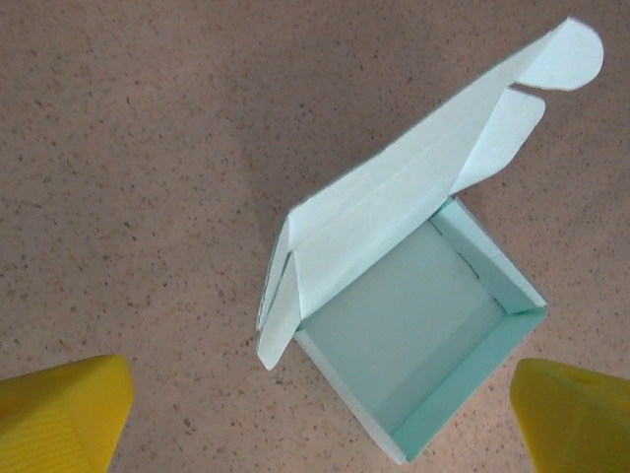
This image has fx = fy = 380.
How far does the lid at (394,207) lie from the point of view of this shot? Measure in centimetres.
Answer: 20.1 centimetres
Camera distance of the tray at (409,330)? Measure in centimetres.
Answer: 28.8 centimetres
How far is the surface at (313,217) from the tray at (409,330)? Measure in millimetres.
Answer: 189 millimetres
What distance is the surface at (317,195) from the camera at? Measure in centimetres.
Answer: 11.9 centimetres
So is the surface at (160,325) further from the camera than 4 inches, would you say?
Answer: yes
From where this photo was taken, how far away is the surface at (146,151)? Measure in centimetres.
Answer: 29.2 centimetres
